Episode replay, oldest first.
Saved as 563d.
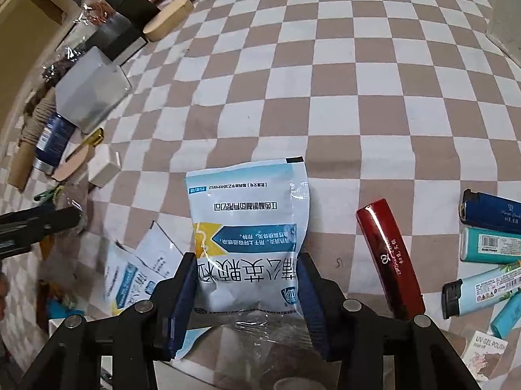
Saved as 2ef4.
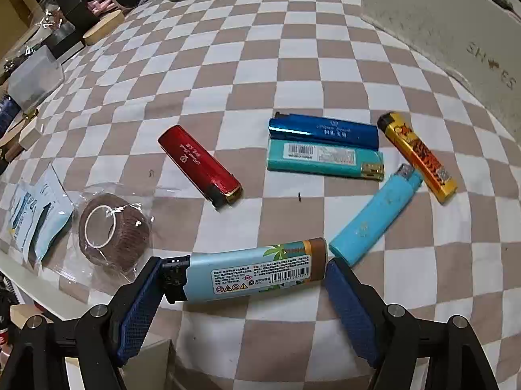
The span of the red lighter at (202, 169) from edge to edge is 23 mm.
